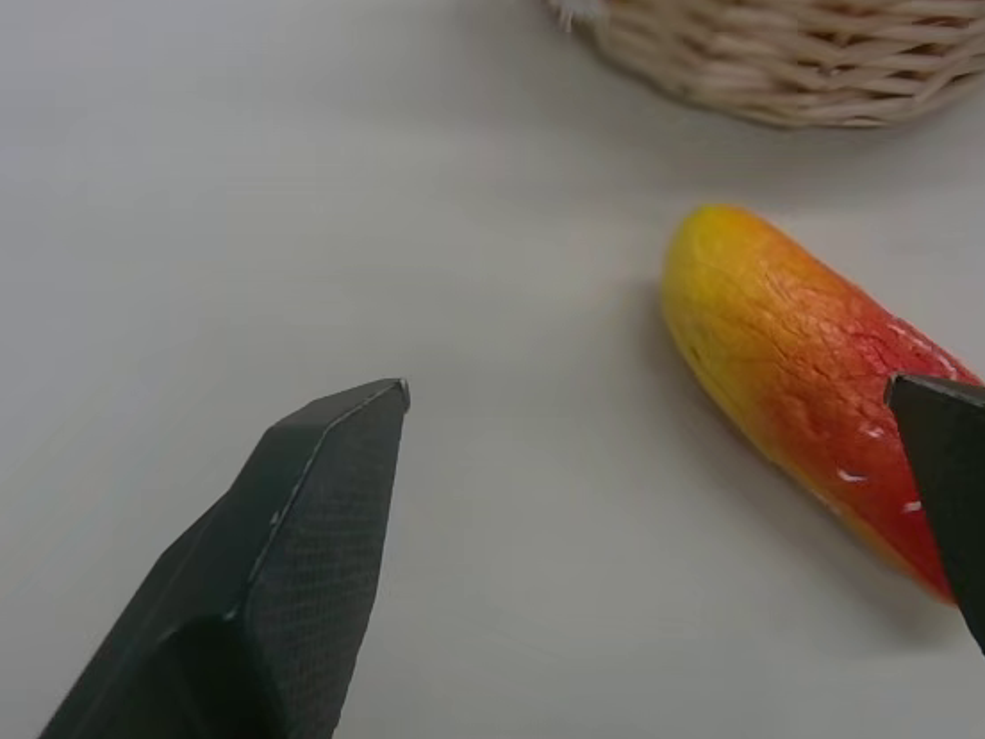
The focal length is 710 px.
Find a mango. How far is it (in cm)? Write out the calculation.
Location: (809, 382)
Edge pixels: (775, 464), (896, 316)
Span in pixels = √((896 - 775)² + (464 - 316)²) = 191 px
True span ≈ 4.7 cm
Depth = focal length · true span / span in pixels = 710 · 4.7 / 191 = 17.5 cm
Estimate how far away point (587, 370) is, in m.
0.192
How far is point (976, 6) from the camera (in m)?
0.187
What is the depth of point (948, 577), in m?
0.085
